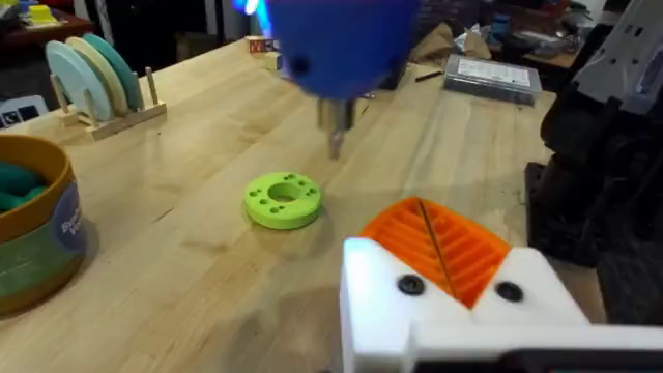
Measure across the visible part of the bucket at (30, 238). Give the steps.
Actual size ≈ 14.2 cm
Opposite edges: (43, 139), (43, 299)
Size in the image = 299 - 139 = 160 px
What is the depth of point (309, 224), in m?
0.424
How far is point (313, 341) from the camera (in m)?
0.309
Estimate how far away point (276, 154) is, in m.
0.536
